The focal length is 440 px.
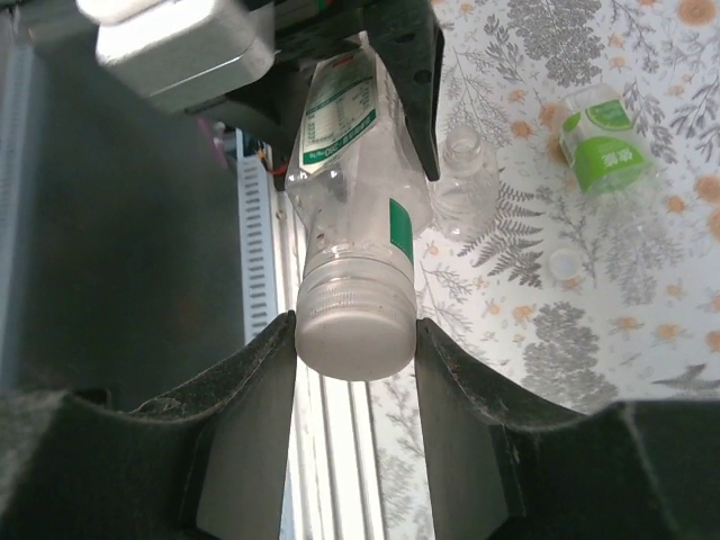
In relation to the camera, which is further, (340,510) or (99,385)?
(99,385)

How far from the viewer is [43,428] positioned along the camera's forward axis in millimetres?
35

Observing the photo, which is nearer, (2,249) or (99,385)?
(99,385)

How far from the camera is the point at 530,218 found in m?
0.47

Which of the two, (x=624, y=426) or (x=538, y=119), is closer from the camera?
(x=624, y=426)

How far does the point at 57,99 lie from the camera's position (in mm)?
663

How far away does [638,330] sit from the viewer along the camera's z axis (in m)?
0.42

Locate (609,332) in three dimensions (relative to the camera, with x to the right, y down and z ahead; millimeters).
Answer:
(240, 62, 426)

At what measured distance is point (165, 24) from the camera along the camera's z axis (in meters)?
0.11

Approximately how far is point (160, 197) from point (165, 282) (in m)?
0.12

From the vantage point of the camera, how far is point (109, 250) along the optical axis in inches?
22.36

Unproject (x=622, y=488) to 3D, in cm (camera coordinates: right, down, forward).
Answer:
(2.2, 1.9, 3.8)

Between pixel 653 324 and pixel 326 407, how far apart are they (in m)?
0.33

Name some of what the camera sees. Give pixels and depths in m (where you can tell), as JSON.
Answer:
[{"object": "green-labelled bottle", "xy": [608, 141], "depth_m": 0.420}, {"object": "loose white cap", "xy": [563, 264], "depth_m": 0.452}, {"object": "uncapped clear bottle", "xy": [461, 180]}, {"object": "pale screw cap", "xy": [351, 321], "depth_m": 0.130}]

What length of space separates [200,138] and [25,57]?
38.0cm

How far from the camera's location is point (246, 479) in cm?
8.3

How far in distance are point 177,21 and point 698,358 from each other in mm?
487

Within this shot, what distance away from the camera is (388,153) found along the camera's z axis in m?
0.18
